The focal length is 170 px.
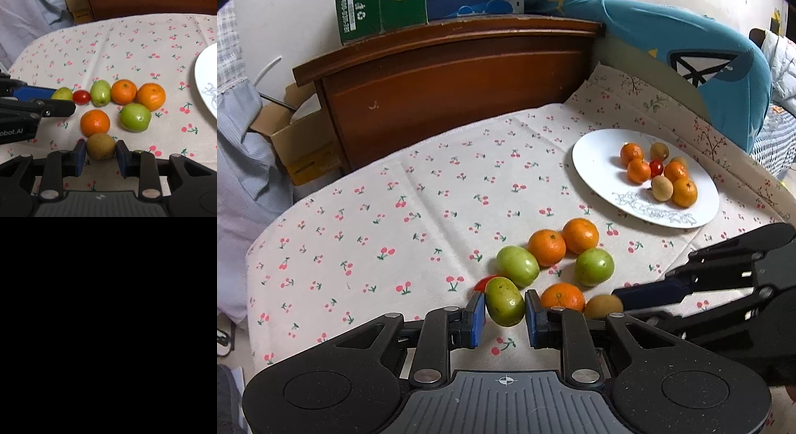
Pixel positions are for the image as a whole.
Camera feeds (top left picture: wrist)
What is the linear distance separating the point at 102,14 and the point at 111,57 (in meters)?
0.212

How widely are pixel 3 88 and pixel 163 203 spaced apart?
17.7cm

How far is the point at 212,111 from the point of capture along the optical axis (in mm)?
157

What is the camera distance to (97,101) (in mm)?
208

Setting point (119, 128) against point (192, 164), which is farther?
point (119, 128)

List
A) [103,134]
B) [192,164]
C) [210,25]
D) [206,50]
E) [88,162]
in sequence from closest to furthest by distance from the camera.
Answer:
[192,164], [103,134], [88,162], [206,50], [210,25]

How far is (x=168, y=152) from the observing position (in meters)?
0.160

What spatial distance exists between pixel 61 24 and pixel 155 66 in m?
0.507

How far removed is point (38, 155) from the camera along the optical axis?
0.192 metres

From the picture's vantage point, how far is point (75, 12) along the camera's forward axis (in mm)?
554

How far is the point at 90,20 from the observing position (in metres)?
0.569

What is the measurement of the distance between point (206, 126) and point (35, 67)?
319mm

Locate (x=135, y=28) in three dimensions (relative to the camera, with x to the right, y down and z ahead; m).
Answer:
(0.055, -0.160, 0.317)

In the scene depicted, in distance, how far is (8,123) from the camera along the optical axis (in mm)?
96

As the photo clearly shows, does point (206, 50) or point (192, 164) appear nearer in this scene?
point (192, 164)

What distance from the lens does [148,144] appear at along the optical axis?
0.172m

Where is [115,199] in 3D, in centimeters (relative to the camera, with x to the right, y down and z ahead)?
(0.3, 3.2, 5.5)
